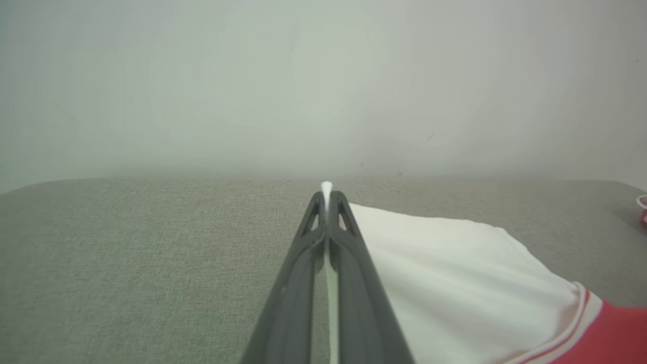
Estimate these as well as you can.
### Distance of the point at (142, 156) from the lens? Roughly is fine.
Approximately 39 centimeters.

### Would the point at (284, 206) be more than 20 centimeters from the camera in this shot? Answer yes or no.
Yes.

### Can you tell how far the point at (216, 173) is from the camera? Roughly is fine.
Close to 43 centimeters.

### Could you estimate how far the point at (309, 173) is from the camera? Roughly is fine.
Estimated at 47 centimeters.

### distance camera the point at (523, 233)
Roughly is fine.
I'd estimate 32 centimeters.

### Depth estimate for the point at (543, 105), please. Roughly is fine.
It's 46 centimeters away.

